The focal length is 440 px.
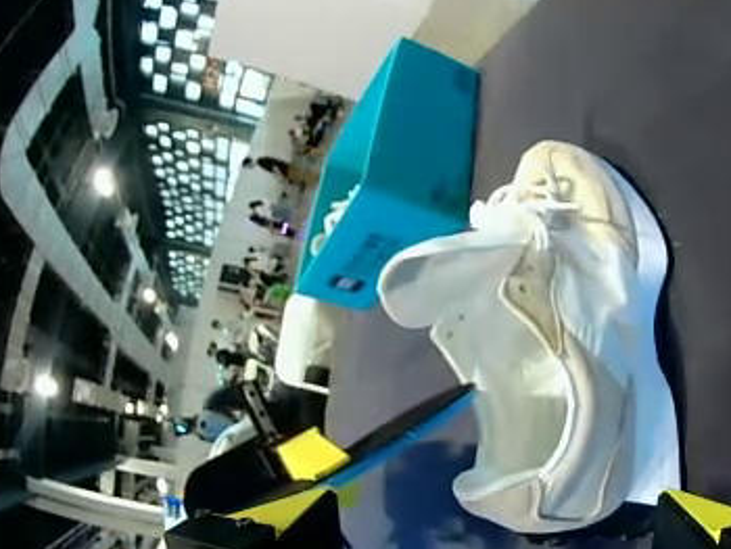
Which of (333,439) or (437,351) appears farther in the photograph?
(333,439)

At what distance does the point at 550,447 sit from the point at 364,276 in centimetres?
51.9

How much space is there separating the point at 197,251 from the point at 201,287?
753 mm

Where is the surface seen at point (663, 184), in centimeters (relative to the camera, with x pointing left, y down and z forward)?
(-19.8, -7.0, 24.9)

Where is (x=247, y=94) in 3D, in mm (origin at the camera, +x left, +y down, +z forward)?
(2286, -3189, 7290)

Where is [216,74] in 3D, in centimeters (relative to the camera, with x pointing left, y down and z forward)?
(276.4, -340.3, 673.1)

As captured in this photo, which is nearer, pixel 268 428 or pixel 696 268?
pixel 696 268

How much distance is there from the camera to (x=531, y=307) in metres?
0.200

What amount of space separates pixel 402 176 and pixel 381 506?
0.445 metres

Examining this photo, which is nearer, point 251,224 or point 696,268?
point 696,268

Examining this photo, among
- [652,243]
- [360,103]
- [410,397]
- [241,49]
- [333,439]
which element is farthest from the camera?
[241,49]

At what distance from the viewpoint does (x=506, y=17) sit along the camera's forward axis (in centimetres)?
278.6

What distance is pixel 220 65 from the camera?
655.4 cm

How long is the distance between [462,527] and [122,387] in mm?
8389

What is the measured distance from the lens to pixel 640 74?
0.294m

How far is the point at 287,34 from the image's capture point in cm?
538.7

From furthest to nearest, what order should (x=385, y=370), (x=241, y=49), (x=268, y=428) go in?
(x=241, y=49) > (x=385, y=370) > (x=268, y=428)

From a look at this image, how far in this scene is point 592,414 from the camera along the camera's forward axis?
17.6 centimetres

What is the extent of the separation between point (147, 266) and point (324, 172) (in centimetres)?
804.6

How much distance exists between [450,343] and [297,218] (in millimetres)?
7567

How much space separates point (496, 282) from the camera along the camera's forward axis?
0.218m

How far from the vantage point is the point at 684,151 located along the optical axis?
0.236 metres

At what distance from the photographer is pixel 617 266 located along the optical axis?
22.3 cm
